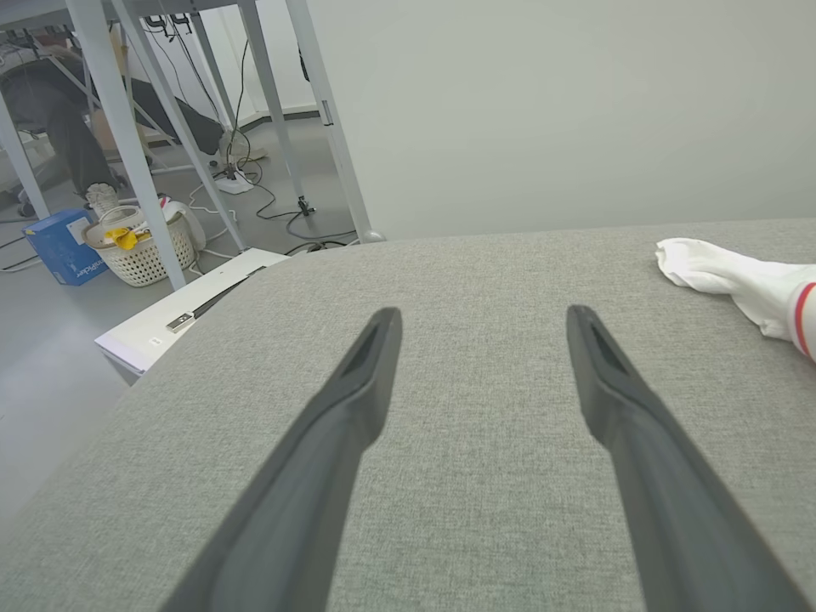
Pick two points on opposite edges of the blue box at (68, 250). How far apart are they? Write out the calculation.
Physical size: about 20.8 cm
Endpoints: (52, 215), (83, 282)
Apparent size = sqrt((83 - 52)^2 + (282 - 215)^2) = 74 px
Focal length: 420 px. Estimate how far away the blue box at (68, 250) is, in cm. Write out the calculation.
Distance = focal length * physical size / apparent size = 420 * 20.8 / 74 = 118.1 cm
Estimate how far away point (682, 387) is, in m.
0.203
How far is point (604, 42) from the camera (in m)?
0.440
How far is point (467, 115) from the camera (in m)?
0.516
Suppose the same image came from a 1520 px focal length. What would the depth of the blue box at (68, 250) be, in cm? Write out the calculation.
Distance = focal length * physical size / apparent size = 1520 * 20.8 / 74 = 427.2 cm
